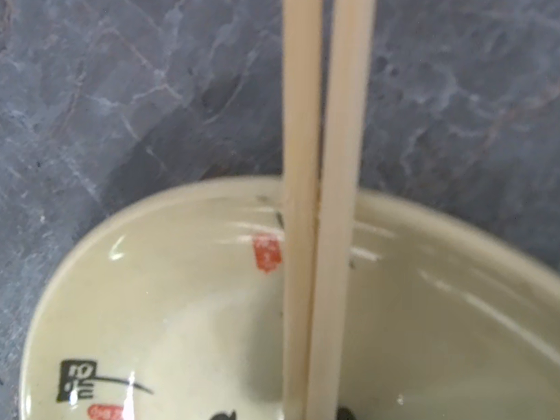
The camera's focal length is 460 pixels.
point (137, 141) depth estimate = 104 mm
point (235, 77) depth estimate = 90 mm
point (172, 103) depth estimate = 97 mm
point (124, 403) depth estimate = 122 mm
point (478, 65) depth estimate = 72 mm
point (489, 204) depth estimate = 77 mm
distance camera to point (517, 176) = 75 mm
